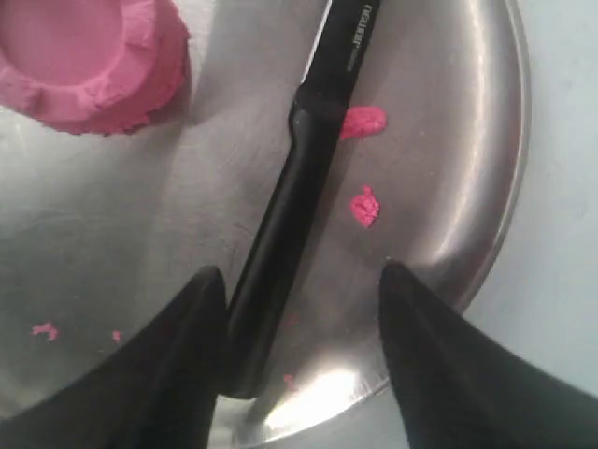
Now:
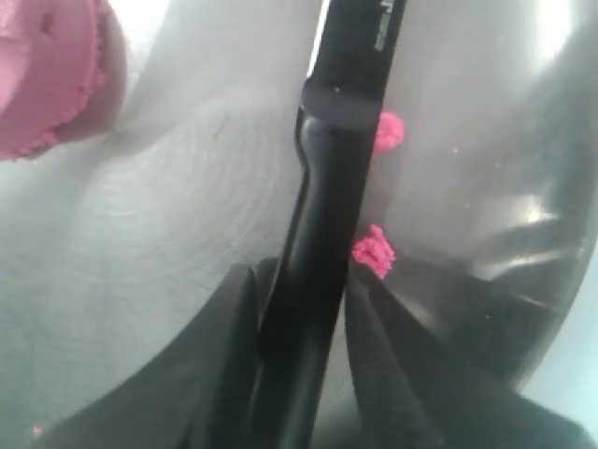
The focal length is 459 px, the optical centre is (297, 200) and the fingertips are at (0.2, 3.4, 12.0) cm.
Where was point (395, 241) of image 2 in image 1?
[380, 197]
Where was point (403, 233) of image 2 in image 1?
[385, 191]
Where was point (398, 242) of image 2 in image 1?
[382, 197]
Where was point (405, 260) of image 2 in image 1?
[387, 210]
